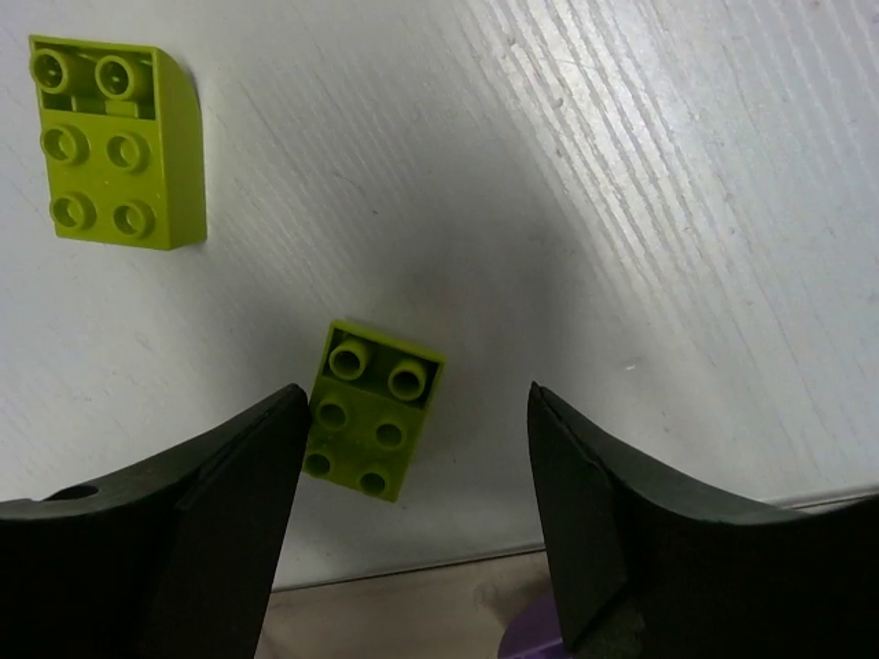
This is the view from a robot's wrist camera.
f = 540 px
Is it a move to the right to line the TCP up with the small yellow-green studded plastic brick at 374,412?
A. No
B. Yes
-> A
